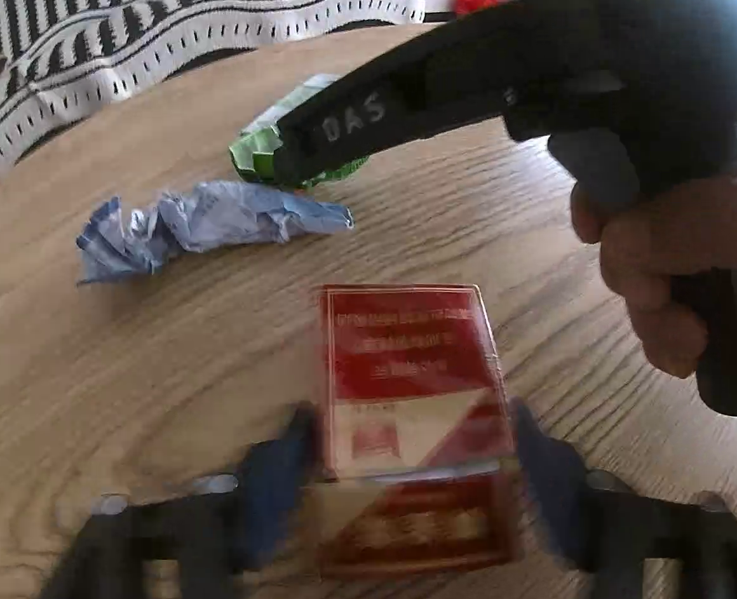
Now determine: the spot at (570, 375) or the spot at (520, 274), which is farther from the camera?
[A] the spot at (570, 375)
[B] the spot at (520, 274)
Answer:
B
At what distance from the camera does the spot at (498, 178) appear?
[A] 7.0 inches
[B] 12.1 inches
Answer:
A
What's the camera's distance to the spot at (626, 355)?
[A] 4.3 inches
[B] 9.3 inches
[C] 2.0 inches
Answer:
A
camera to the spot at (227, 44) distance pls
[A] 38.7 inches
[B] 27.2 inches
[C] 55.1 inches
Answer:
B
What depth would a depth sensor at the camera report for the spot at (202, 594)?
[A] 0.9 inches
[B] 0.4 inches
[C] 0.2 inches
[D] 1.8 inches
Answer:
D
Checking: how far is the spot at (341, 8) from my camera right now?
[A] 30.6 inches
[B] 14.9 inches
Answer:
A
Could you tell me how far apart the spot at (341, 8) and the spot at (202, 594) really are?
[A] 41.9 inches
[B] 28.3 inches
Answer:
A
